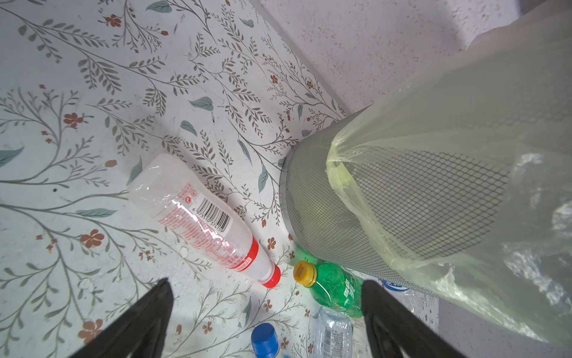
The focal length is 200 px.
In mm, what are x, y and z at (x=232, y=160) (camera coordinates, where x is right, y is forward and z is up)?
(-55, 274, 21)

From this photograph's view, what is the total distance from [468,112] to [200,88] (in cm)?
26.5

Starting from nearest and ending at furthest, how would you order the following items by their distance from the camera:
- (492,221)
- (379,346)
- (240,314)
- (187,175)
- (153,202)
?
(379,346), (492,221), (153,202), (187,175), (240,314)

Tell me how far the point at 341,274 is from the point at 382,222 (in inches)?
6.17

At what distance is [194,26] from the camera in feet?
0.874

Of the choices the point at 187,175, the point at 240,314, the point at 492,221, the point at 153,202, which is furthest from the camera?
the point at 240,314

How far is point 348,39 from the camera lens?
374mm

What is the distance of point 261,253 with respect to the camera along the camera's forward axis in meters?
0.241

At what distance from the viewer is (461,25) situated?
1.002ft

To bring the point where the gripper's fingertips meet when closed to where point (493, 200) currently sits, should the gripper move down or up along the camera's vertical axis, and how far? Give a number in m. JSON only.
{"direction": "up", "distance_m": 0.038}

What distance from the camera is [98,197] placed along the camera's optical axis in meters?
0.190

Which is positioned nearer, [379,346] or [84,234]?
[379,346]

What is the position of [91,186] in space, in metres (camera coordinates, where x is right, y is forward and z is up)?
(-0.170, 0.188, -0.008)

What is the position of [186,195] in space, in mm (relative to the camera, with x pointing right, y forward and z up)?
(-76, 179, -15)

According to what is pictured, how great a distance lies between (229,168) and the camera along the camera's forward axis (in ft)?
0.888

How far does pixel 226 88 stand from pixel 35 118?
0.629 feet

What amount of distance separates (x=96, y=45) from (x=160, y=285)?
244 millimetres

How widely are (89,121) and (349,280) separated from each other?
0.372m

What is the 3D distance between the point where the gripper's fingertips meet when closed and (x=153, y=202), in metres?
0.123

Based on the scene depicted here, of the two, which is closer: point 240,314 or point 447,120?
point 447,120

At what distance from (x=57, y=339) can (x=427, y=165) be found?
321mm

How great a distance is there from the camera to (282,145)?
0.329 meters

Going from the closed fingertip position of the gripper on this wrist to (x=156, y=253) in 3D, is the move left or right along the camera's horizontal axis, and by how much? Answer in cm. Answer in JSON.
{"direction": "left", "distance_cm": 12.2}

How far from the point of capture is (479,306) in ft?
0.471

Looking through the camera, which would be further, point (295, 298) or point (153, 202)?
point (295, 298)

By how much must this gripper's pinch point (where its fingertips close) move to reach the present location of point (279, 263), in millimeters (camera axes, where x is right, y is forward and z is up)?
(10, 206, -70)

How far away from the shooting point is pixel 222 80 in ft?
0.920
